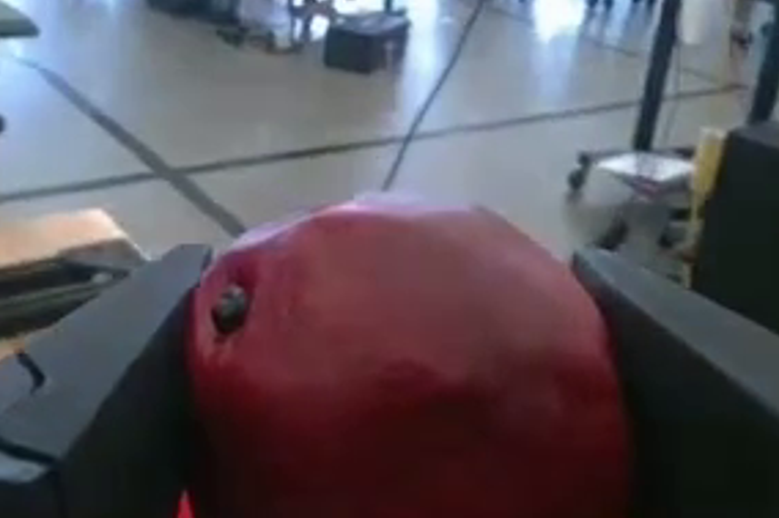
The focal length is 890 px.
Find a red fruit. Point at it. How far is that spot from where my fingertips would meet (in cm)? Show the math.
Where the fingertips would meet: pixel (411, 281), depth ~ 10.9 cm
Red fruit: pixel (415, 464), depth ~ 7.8 cm
Ahead = object depth - fingertip depth = 7.8 - 10.9 = -3.1 cm
Right of the fingertips ~ -0.3 cm
Down from the fingertips ~ 1.1 cm
Distance = sqrt(ahead**2 + right**2 + down**2) = sqrt((-3.1)**2 + (-0.3)**2 + 1.1**2) = 3.3 cm
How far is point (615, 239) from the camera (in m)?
2.858
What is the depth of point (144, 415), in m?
0.077
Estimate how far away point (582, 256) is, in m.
0.103
